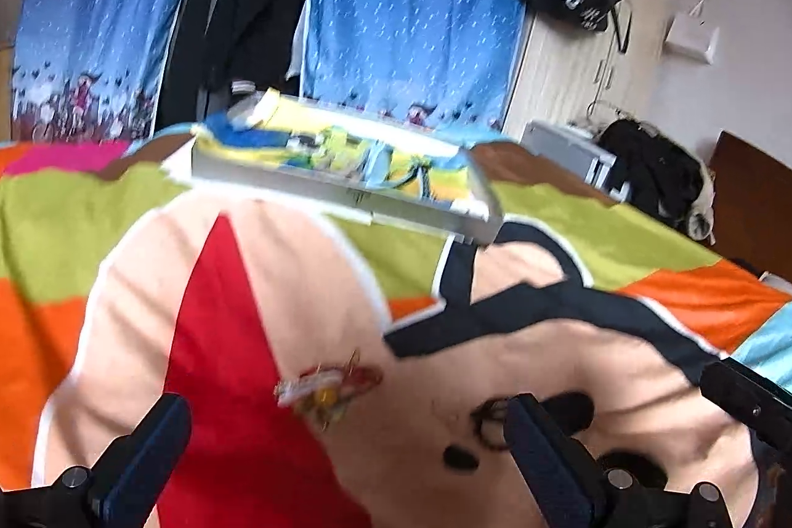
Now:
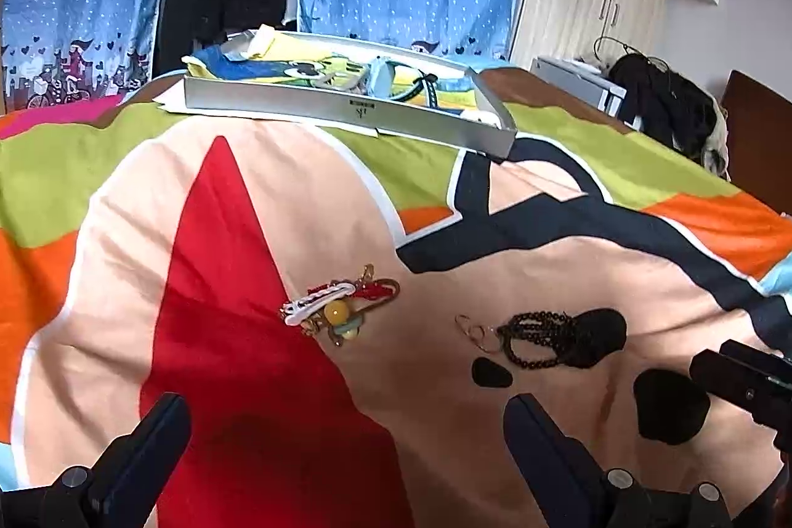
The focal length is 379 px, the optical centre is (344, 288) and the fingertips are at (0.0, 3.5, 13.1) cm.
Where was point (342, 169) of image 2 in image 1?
[336, 256]
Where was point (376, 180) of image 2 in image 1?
[367, 268]
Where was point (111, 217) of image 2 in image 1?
[118, 287]
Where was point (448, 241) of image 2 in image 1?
[431, 328]
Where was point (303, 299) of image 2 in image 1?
[294, 382]
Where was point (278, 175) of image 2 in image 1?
[276, 258]
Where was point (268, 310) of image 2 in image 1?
[263, 391]
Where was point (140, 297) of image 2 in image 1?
[146, 369]
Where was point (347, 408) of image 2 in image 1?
[331, 486]
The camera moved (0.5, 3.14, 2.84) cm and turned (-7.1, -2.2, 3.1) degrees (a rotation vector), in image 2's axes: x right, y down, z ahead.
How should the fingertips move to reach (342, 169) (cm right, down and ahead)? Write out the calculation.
Match in image 1: (336, 256)
Lens distortion: too large to triangulate
Estimated depth: about 32.6 cm
Right of the camera: about -0.1 cm
Down from the camera: about -10.7 cm
Offset = (right, down, depth) - fingertips = (-0.1, -10.7, 32.6) - (0.0, 3.5, 13.1) = (-0.1, -14.2, 19.5) cm
Between the fingers? no
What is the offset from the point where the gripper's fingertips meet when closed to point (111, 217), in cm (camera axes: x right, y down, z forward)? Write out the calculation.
Match in image 1: (118, 287)
Lens distortion: too large to triangulate
Estimated depth: about 25.8 cm
Right of the camera: about -18.7 cm
Down from the camera: about -5.7 cm
Offset = (right, down, depth) - fingertips = (-18.7, -5.7, 25.8) - (0.0, 3.5, 13.1) = (-18.7, -9.2, 12.7) cm
Between the fingers? no
